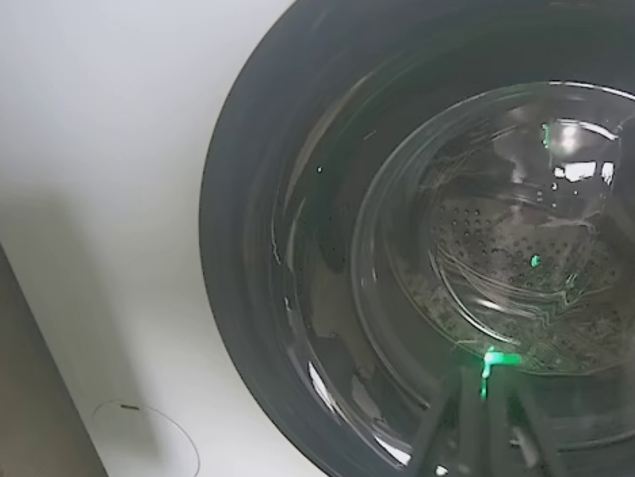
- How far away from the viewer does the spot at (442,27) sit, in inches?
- 14.9 in
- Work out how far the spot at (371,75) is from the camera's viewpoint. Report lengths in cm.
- 40.9 cm
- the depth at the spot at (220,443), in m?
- 0.669 m
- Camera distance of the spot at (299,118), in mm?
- 436 mm
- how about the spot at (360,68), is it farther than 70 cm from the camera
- No
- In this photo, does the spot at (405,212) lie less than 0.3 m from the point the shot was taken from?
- No
